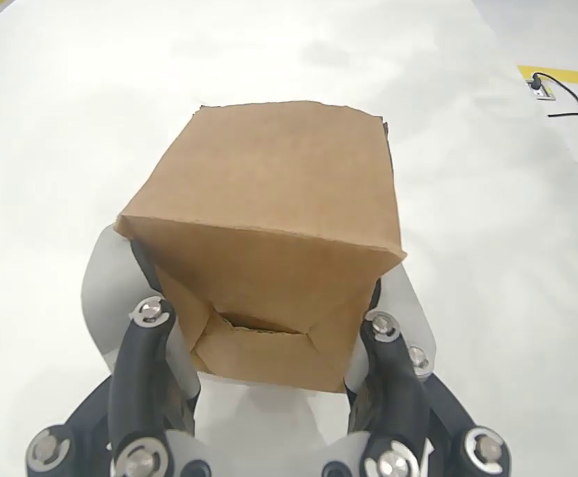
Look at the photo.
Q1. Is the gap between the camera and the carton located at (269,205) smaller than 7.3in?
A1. Yes.

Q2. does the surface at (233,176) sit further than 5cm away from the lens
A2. Yes.

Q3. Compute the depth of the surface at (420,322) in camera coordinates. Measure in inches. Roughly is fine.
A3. I'd say 4in.

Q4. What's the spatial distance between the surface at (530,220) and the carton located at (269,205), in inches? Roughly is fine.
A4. Around 9in.

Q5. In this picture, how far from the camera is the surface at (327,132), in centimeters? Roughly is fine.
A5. 12cm.

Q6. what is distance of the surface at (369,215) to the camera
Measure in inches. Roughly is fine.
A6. About 4in.

